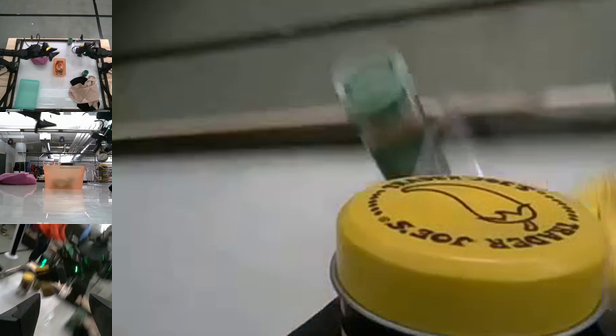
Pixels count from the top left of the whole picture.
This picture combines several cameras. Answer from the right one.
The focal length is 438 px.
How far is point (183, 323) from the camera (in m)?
0.350
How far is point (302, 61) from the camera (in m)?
1.876
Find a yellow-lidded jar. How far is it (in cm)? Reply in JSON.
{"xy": [469, 257], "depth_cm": 6.4}
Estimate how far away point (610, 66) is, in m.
1.406
